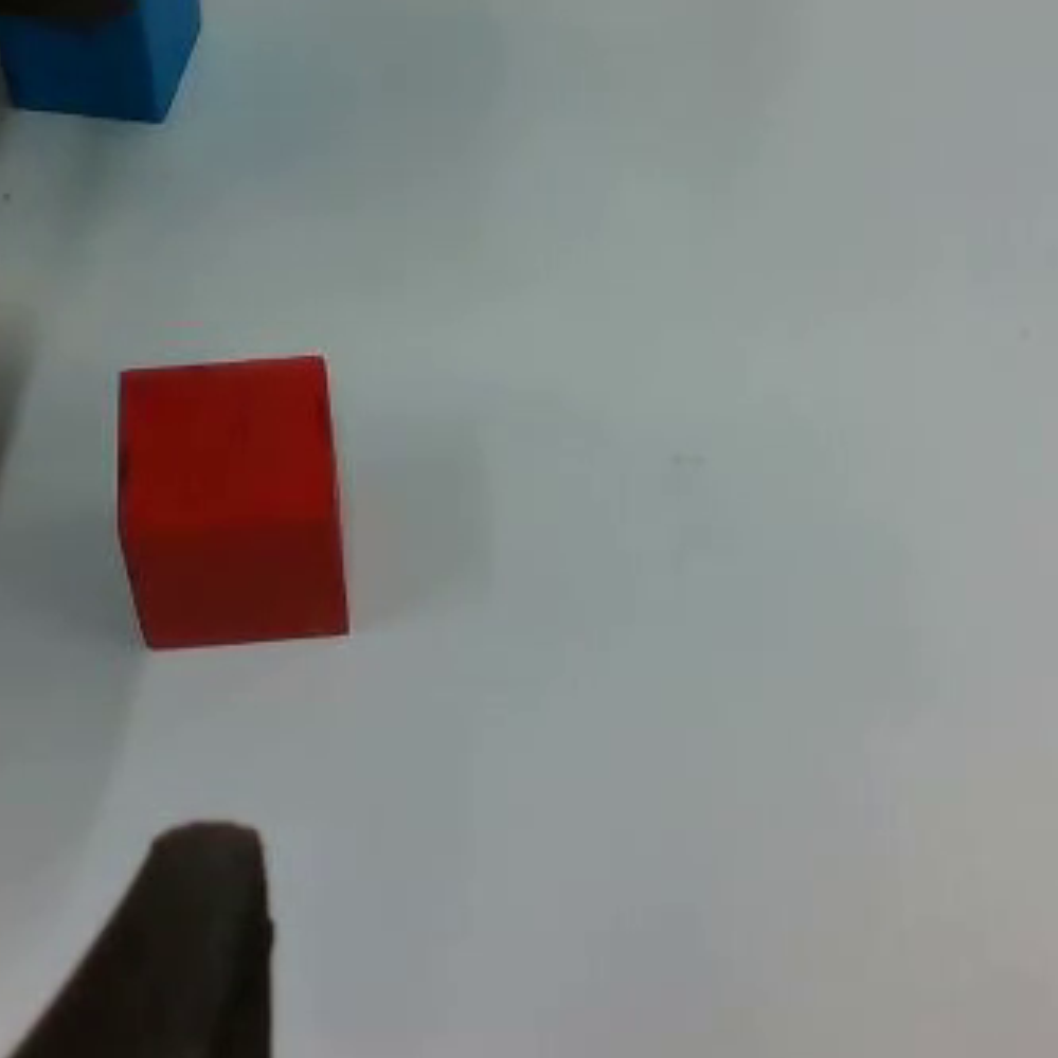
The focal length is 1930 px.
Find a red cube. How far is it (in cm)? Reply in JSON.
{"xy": [223, 449], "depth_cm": 44.2}
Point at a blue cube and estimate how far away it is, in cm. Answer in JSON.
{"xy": [119, 68], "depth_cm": 57.6}
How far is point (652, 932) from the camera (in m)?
0.414
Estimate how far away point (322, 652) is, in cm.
46.4
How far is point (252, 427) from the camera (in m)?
0.446
